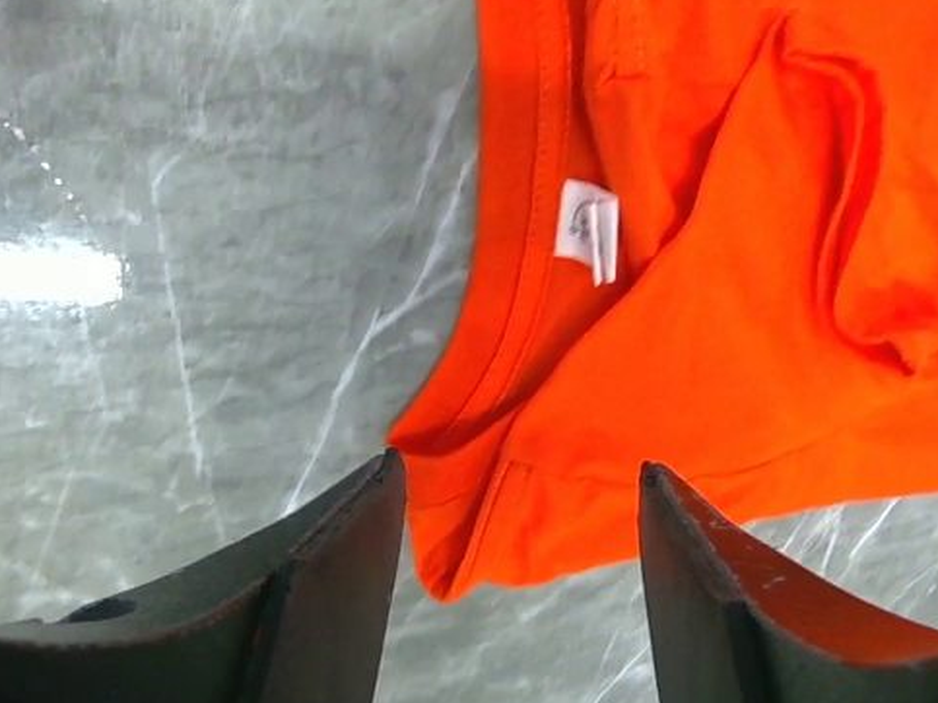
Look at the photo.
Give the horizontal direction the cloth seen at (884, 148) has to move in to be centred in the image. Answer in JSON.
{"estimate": "left"}

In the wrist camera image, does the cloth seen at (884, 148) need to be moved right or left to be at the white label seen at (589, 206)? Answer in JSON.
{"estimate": "left"}

